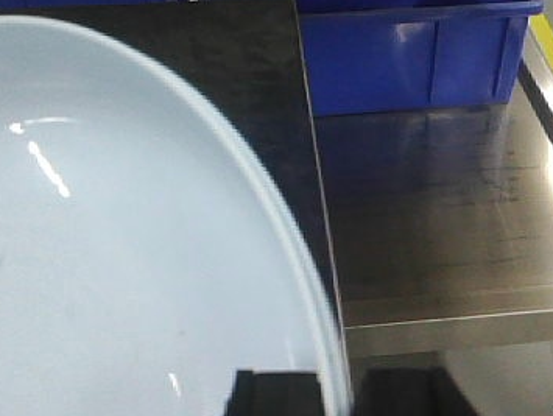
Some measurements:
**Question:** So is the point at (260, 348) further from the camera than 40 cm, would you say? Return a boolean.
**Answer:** false

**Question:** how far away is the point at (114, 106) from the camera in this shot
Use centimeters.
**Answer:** 17.2 cm from the camera.

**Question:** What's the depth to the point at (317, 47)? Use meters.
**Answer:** That's 1.086 m.

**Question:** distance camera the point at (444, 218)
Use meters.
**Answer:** I'd estimate 0.991 m.

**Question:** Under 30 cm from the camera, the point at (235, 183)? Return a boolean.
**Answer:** true

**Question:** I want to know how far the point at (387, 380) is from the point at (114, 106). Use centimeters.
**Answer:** Close to 9.4 cm.

